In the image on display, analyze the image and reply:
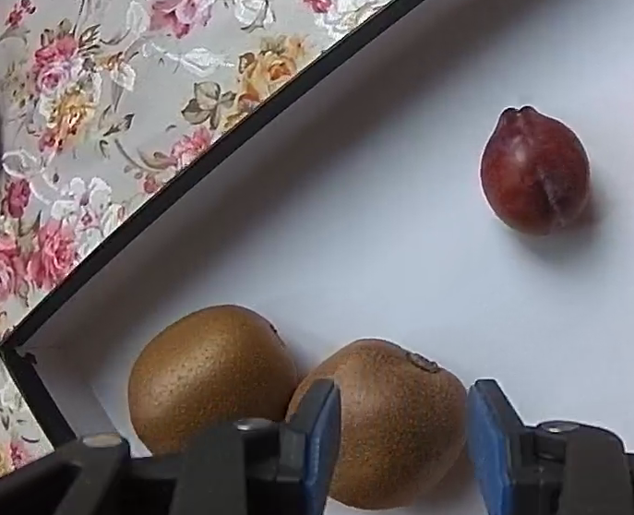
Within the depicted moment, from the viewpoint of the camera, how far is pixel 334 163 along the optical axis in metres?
0.243

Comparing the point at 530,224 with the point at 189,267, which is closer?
the point at 530,224

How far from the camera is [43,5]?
292 millimetres

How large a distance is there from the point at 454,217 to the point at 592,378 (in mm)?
73

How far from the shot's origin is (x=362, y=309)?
23.7cm

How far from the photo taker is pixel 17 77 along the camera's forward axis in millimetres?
289

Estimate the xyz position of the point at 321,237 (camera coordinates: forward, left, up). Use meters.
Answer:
(0.242, -0.002, 0.007)

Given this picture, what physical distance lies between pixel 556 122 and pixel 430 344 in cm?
8.5

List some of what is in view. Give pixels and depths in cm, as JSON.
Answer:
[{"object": "plum", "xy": [533, 172], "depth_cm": 20.0}, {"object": "box floor", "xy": [570, 324], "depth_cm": 22.0}]

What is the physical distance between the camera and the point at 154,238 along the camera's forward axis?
0.784 ft

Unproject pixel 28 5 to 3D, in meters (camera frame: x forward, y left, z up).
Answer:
(0.295, 0.142, 0.117)

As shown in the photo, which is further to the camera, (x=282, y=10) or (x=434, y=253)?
(x=282, y=10)

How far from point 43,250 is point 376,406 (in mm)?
160

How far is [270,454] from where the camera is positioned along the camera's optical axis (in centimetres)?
10.1

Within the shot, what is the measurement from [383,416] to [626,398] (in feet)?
0.289

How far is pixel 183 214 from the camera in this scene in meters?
0.238

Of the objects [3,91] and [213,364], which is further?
[3,91]

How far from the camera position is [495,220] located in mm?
229
